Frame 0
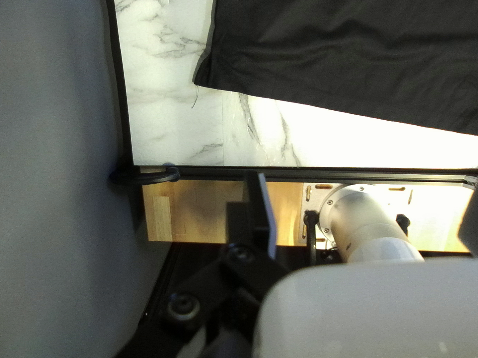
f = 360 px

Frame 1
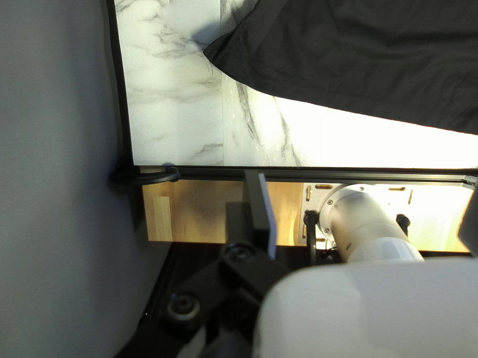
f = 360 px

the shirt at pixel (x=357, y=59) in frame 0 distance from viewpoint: 54.4 centimeters
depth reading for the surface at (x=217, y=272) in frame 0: 10.6 centimeters
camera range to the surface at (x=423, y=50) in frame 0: 53.8 centimeters
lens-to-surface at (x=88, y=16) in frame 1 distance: 50.3 centimeters
